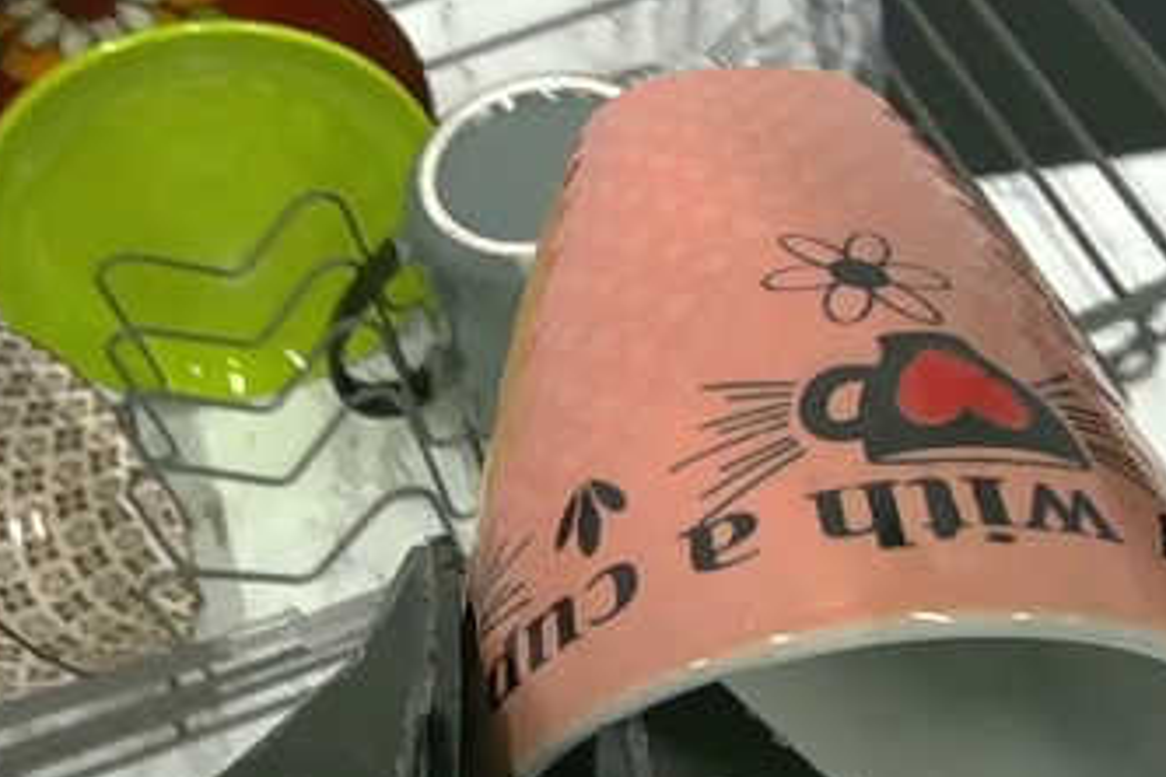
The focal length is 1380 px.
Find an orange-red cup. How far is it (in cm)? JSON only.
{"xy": [821, 467], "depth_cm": 9.9}
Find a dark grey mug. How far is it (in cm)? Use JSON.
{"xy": [491, 162], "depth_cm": 38.9}
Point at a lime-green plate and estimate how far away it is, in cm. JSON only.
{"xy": [173, 141], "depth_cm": 40.9}
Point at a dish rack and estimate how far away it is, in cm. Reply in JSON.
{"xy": [1132, 197], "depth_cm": 47.4}
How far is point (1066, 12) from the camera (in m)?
0.542
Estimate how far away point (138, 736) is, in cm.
42.9
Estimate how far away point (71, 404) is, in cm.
43.0
